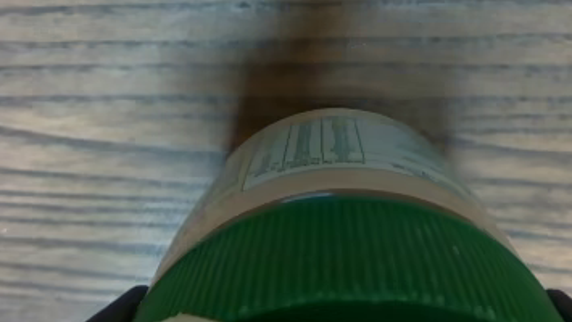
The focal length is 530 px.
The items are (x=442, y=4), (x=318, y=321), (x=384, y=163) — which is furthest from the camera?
(x=442, y=4)

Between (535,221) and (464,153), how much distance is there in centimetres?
3.1

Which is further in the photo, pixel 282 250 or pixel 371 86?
pixel 371 86

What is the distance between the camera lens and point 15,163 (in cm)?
14.8

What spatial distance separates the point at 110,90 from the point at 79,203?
3.4 cm

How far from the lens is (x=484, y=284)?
0.070 meters

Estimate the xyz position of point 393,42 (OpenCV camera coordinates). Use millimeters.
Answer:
(27, -30, 129)

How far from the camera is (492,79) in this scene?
0.430 ft

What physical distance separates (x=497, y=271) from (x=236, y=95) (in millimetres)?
83

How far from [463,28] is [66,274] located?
13.0cm

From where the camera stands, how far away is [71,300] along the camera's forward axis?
6.44 inches

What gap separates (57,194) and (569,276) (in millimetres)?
150

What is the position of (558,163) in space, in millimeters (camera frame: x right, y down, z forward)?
(76, 1, 139)

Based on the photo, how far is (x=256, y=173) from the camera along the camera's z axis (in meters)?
0.097

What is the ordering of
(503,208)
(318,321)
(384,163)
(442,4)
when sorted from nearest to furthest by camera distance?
(318,321), (384,163), (442,4), (503,208)

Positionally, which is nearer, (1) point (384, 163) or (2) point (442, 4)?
(1) point (384, 163)

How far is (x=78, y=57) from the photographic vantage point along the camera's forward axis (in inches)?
5.33

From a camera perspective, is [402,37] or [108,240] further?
[108,240]

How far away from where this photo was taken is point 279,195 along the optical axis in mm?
86

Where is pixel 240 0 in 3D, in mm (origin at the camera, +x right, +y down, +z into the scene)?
(-11, -39, 128)

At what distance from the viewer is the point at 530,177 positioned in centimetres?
14.1

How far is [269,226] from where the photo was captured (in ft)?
0.260
